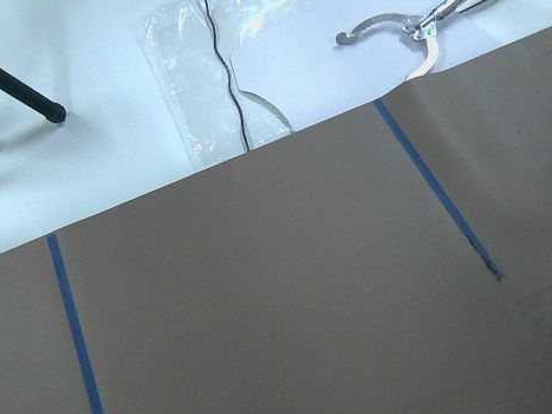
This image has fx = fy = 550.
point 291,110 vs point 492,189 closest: point 492,189
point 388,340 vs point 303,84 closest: point 388,340
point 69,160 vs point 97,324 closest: point 97,324
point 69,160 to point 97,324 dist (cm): 31.9
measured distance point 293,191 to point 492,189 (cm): 21.4
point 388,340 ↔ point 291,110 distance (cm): 38.9
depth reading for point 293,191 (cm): 60.6
